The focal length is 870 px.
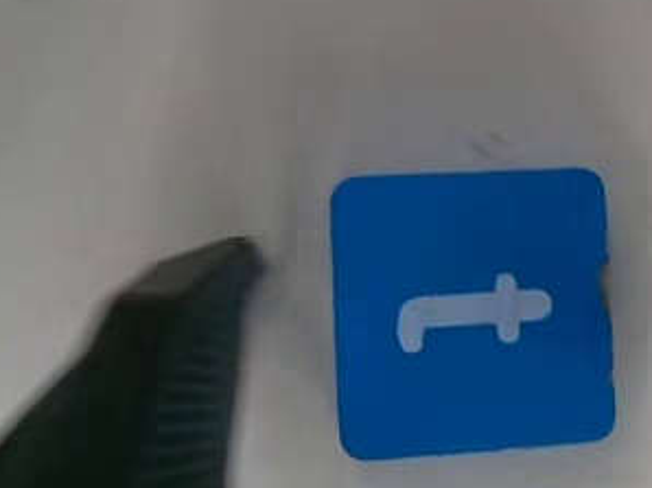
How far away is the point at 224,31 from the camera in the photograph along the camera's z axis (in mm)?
105

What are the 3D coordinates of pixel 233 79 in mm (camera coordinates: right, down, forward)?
(-11, -20, 106)

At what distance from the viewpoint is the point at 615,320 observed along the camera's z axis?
108 mm

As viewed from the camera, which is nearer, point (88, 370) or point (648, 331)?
point (88, 370)

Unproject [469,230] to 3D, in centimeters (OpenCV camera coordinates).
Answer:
(1.6, -0.1, 9.4)

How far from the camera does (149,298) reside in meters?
0.084

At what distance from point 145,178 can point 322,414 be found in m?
0.036

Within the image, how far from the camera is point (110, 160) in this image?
0.349 ft

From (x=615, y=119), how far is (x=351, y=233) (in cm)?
4.0

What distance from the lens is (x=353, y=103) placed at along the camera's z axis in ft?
0.351

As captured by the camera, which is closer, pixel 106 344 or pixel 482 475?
pixel 106 344

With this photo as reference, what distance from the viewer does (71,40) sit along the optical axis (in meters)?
0.105

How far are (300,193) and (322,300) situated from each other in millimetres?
14

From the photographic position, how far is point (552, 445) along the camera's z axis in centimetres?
9.7

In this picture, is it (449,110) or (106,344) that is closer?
(106,344)

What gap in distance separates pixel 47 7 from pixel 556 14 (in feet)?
0.203

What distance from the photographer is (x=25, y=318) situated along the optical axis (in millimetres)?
108

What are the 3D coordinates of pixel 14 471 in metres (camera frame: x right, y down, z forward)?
(-0.023, 0.017, 0.070)

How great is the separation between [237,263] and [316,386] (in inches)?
0.75

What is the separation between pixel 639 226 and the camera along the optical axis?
108 mm
